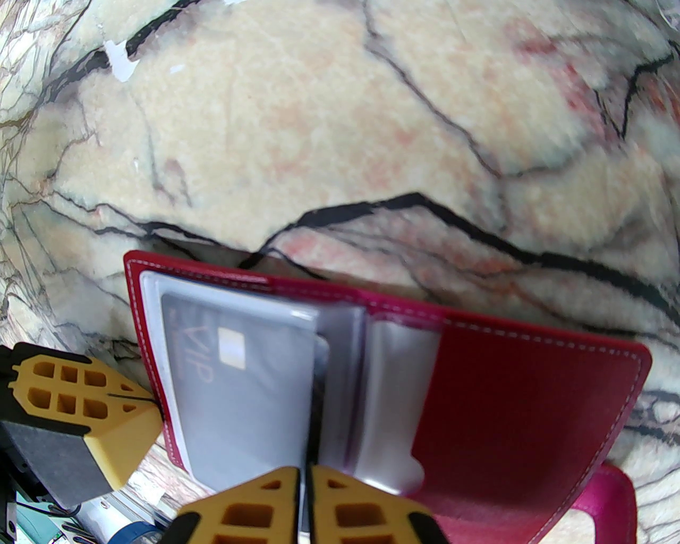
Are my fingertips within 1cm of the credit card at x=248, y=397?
no
